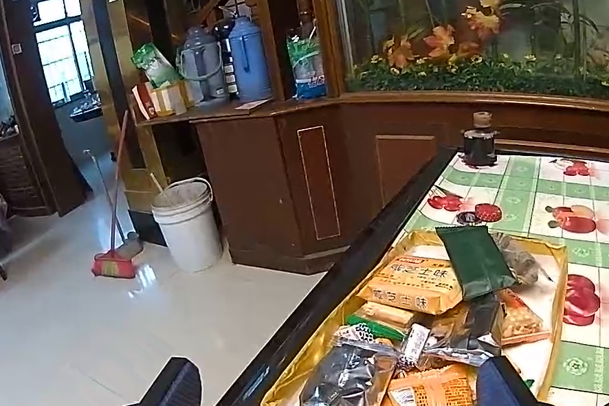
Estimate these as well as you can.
[request] The white plastic bucket at column 180, row 208 would fall on which page of a book spread, right or left, if the image is printed as-is?
[reply] left
[request] If the left and right halves of the photo were swapped, would the white plastic bucket at column 180, row 208 end up in the left half?
[reply] no
[request] If you could just squeeze the dark green packet at column 478, row 264 through an opening, would the white plastic bucket at column 180, row 208 make it through that same opening?
[reply] no
